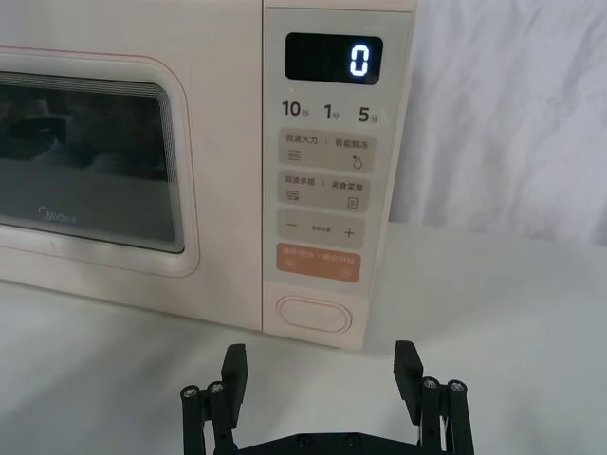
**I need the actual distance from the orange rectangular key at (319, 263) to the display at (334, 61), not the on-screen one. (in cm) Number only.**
12.9

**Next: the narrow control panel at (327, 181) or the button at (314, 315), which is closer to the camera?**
narrow control panel

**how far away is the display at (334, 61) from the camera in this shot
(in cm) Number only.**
20.2

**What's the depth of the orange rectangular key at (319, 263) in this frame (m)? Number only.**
0.260

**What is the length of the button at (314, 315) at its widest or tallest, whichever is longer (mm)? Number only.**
56

